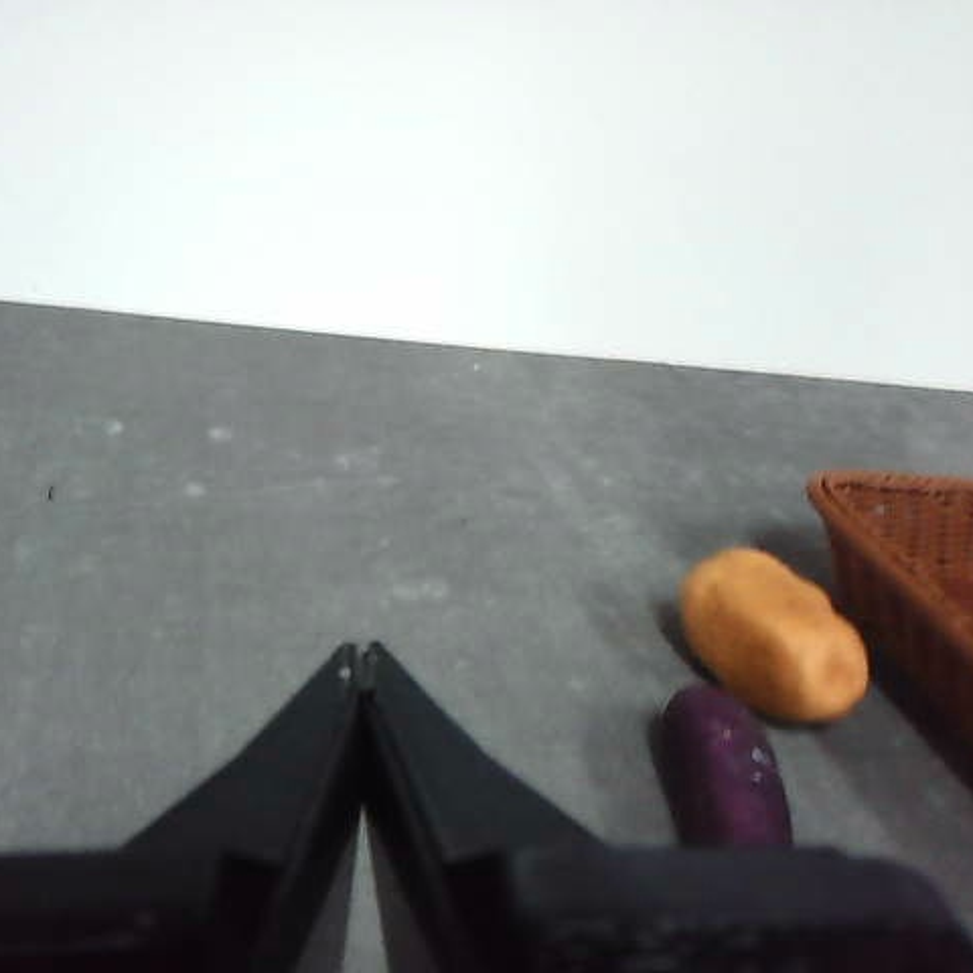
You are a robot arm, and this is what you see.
Query: Suppose someone pokes the brown wicker basket at 886,566 so it slides left in the picture; does it go toward the centre or away from the centre of the frame?
1. away from the centre 2. toward the centre
Result: 2. toward the centre
Query: To centre the eggplant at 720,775 in the frame, would a left or right pan of the camera help?
1. right 2. left
Result: 1. right
Query: Judged from the camera's view, is the sentence 'the potato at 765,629 is not on the gripper's left' true or false?
1. true 2. false
Result: 1. true
